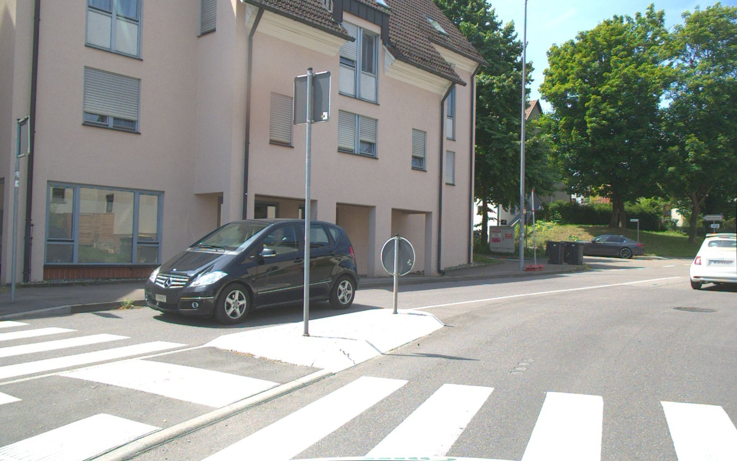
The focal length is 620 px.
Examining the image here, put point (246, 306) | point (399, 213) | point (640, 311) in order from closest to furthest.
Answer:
1. point (246, 306)
2. point (640, 311)
3. point (399, 213)

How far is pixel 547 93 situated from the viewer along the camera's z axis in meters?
47.1

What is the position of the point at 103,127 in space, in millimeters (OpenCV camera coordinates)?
(-6763, -2349, 15451)

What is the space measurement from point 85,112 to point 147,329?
331 inches

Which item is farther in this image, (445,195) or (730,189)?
(730,189)

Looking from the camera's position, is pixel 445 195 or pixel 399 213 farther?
pixel 445 195

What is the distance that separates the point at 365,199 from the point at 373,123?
243cm

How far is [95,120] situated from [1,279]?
14.0ft

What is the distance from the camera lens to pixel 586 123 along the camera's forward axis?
4666 centimetres

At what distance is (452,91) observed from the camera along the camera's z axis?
22815 mm

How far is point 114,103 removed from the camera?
15.7m

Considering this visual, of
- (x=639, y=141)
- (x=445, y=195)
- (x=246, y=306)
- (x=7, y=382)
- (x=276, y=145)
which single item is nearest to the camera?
(x=7, y=382)

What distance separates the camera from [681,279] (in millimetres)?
20522

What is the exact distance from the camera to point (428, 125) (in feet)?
73.3

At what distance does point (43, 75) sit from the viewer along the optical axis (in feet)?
46.9

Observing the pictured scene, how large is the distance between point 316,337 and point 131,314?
4.22 metres

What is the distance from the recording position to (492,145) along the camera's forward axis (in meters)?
29.1

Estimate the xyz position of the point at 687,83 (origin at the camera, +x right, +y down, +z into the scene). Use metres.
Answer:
(21.78, -9.48, 43.18)

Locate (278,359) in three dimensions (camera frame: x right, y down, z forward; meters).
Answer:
(-1.07, 1.42, 6.95)

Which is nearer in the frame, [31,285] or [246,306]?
[246,306]

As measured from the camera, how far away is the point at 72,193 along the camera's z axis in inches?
700

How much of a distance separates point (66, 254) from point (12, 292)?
2.49 meters

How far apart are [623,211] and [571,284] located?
3884 cm
